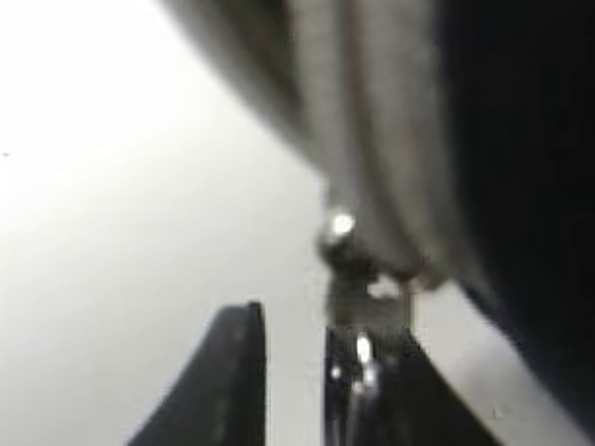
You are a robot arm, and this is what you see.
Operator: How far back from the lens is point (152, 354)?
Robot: Around 20.0 cm.
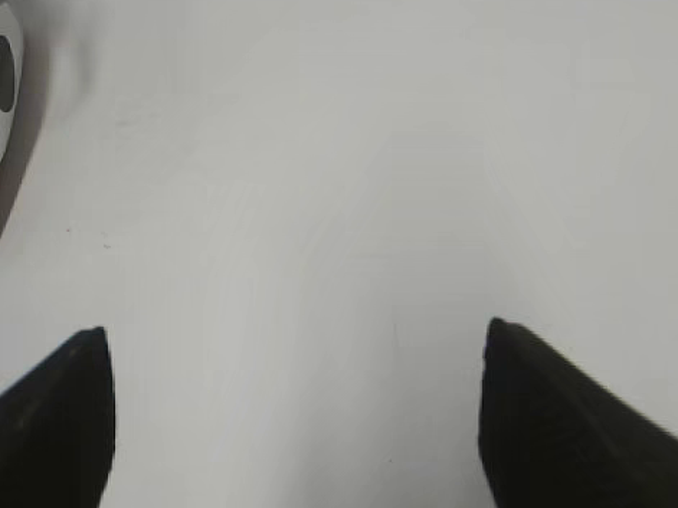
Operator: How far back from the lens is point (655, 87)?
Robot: Around 45.5 cm.
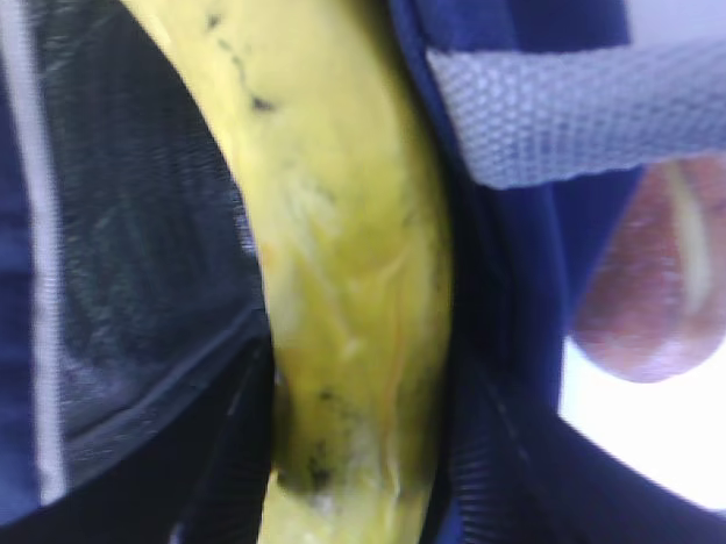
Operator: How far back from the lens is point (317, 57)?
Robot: Around 8.6 cm.
